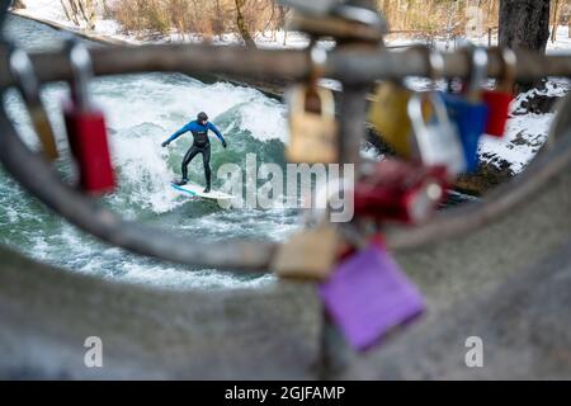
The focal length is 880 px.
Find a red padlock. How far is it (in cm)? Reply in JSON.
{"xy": [88, 128], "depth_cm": 40.9}
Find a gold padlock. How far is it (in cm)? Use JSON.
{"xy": [312, 128], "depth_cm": 43.1}
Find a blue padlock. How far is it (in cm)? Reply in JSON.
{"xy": [471, 109], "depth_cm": 45.6}
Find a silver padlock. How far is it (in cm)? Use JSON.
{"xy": [437, 123], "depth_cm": 44.9}
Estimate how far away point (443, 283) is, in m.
0.598
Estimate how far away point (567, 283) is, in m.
0.558
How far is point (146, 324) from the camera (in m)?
0.551
